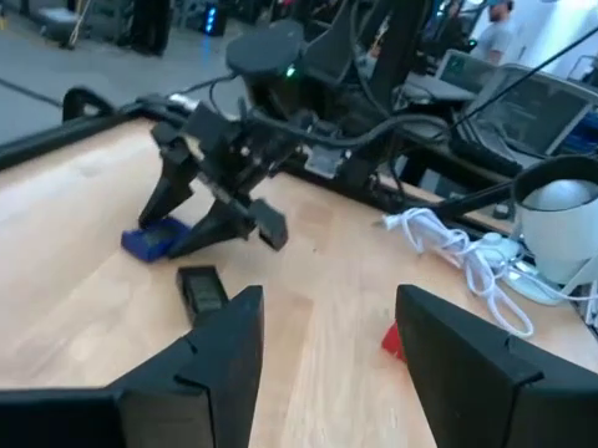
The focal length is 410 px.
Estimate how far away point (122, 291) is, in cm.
33.4
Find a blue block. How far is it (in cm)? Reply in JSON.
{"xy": [147, 242], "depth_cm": 37.1}
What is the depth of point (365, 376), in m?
0.340
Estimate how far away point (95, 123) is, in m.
0.549
